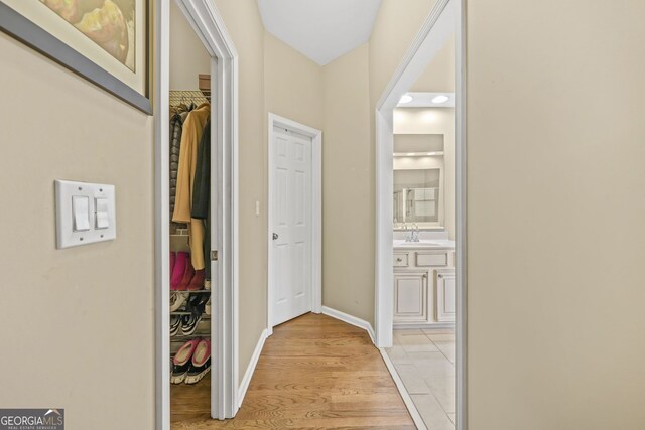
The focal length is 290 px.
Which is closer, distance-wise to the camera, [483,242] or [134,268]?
[134,268]

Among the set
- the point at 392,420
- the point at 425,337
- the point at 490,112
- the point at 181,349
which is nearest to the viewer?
the point at 490,112

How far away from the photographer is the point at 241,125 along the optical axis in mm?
1966

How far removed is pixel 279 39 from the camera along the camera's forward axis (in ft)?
10.0

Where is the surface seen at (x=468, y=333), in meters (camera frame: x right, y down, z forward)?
(0.57, 0.46, 1.14)

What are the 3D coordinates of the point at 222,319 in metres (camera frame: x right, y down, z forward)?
(-0.58, 0.61, 1.70)

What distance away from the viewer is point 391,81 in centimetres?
220

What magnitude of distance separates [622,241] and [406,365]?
2.13m

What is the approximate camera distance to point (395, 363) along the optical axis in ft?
7.87

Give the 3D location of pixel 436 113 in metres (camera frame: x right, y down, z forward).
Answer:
(1.39, -1.24, 3.57)

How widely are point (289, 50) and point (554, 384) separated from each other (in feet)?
11.2

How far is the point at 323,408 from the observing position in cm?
182

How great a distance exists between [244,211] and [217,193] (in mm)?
312

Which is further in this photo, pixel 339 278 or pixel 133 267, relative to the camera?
pixel 339 278

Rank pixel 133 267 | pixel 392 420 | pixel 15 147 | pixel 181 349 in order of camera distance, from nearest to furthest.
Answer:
pixel 15 147, pixel 133 267, pixel 392 420, pixel 181 349

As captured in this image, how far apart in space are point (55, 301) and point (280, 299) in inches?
108

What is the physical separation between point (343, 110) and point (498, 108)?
2552 mm

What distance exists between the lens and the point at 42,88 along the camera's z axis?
0.53 metres

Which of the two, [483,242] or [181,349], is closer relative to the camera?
[483,242]

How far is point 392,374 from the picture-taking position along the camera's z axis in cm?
221

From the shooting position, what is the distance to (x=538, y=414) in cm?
79

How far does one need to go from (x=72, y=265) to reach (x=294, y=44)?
3.21 meters

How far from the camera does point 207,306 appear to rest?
2.19 meters
